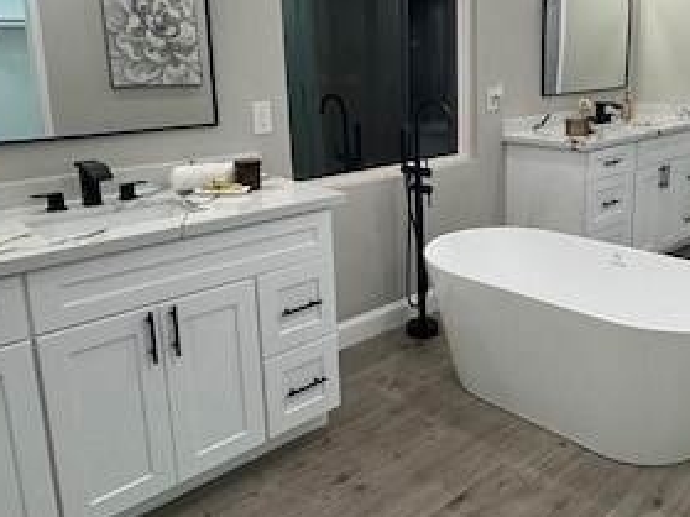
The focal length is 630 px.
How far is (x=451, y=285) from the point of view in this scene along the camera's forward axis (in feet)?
8.08

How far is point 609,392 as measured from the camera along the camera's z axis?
6.89 ft

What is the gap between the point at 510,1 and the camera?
3312 mm

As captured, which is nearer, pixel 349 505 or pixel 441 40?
pixel 349 505

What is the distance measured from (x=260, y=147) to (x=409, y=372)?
119 centimetres

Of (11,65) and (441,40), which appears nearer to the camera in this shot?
(11,65)

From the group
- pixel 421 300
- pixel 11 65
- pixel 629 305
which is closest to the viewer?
pixel 11 65

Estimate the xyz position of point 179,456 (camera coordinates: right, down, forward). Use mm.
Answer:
(-466, 578, 2081)

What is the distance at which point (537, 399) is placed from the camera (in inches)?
93.7

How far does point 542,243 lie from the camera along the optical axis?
2.89m

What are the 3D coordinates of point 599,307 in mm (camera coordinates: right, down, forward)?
(1165, 213, 2716)

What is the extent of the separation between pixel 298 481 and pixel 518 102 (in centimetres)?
241

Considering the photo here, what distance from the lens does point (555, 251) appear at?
2.85m

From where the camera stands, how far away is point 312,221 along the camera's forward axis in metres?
2.22

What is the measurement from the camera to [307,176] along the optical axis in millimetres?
3048

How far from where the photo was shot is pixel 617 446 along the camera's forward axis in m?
2.16

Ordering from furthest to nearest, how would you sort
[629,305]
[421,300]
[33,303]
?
[421,300] > [629,305] > [33,303]

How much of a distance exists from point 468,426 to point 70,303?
147 cm

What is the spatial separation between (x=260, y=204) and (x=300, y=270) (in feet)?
0.89

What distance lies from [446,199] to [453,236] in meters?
0.54

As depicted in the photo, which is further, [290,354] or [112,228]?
[290,354]

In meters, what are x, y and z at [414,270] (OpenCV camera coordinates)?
(0.40, 0.05, 3.35)

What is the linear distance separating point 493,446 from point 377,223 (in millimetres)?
1235
